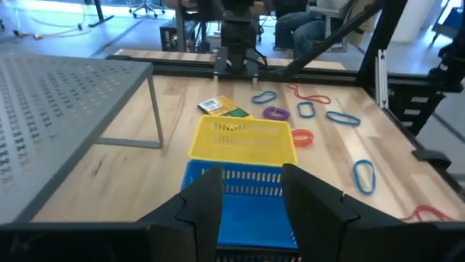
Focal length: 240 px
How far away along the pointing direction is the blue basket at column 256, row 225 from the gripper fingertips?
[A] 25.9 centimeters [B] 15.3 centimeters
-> B
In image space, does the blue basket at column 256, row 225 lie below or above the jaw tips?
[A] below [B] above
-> A
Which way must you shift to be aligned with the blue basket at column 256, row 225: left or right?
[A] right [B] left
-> A
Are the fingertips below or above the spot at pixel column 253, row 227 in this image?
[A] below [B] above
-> B
